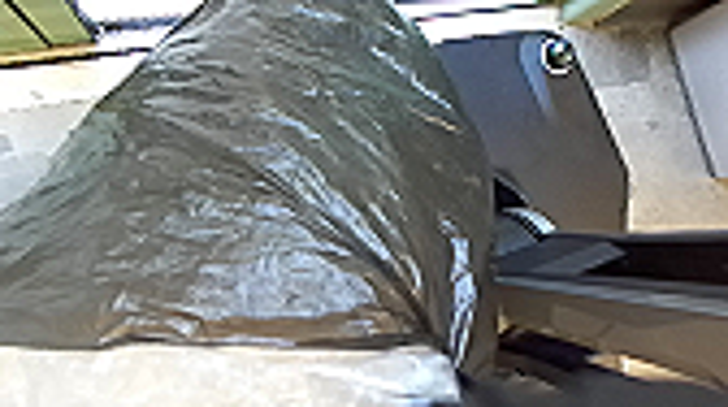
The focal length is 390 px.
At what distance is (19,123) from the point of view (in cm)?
65.1

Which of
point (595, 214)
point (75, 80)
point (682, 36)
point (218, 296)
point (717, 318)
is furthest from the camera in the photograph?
point (682, 36)

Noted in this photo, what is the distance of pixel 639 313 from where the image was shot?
0.185 metres

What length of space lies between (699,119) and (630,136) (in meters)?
0.178

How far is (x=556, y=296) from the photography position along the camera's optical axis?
0.711 ft

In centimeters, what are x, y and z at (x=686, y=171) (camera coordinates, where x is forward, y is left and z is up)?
(97.9, -80.6, 8.2)

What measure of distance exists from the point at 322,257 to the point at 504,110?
19.20 inches

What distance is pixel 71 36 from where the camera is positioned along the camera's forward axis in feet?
2.211

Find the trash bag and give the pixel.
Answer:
(270,205)

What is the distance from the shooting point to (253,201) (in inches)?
5.11

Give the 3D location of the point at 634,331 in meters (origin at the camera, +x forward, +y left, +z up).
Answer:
(0.188, -0.130, -0.061)

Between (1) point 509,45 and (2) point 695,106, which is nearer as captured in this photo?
(1) point 509,45

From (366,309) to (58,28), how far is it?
0.805 metres

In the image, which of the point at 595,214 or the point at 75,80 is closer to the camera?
the point at 595,214

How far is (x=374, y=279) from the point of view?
0.118 m

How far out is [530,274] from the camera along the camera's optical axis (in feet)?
0.785

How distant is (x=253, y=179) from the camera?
0.444 feet
